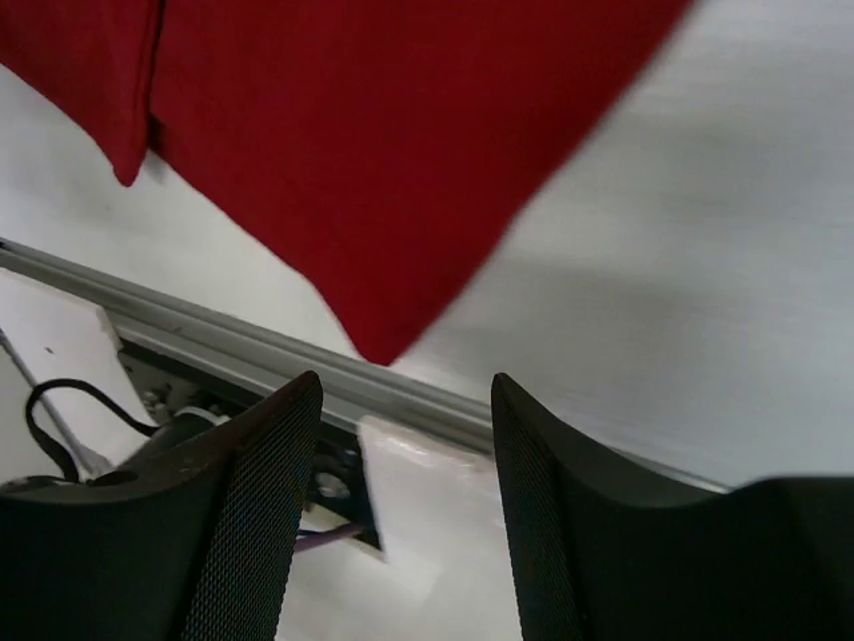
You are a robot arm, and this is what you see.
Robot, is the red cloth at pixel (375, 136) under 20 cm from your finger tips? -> yes
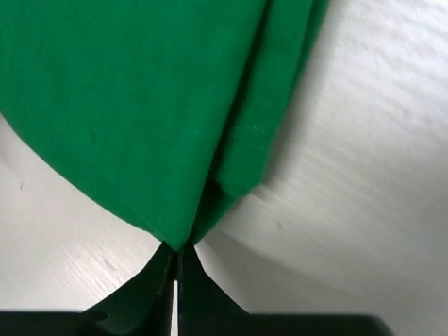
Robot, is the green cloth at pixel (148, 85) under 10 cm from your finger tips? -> yes
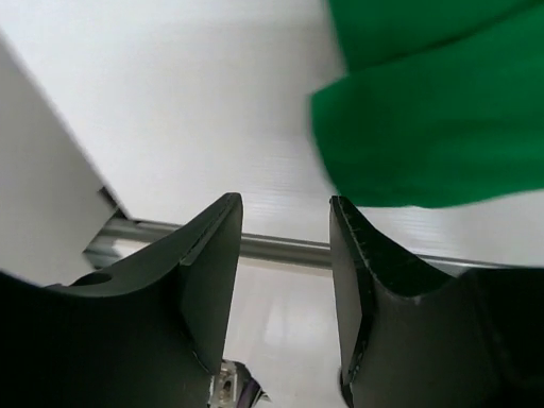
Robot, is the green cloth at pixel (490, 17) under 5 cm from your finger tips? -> no
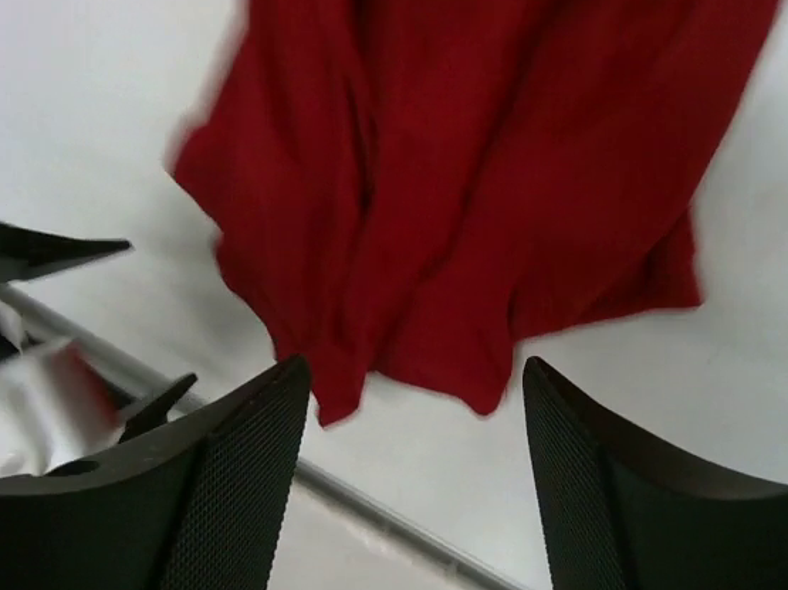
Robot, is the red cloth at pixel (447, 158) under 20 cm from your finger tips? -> yes
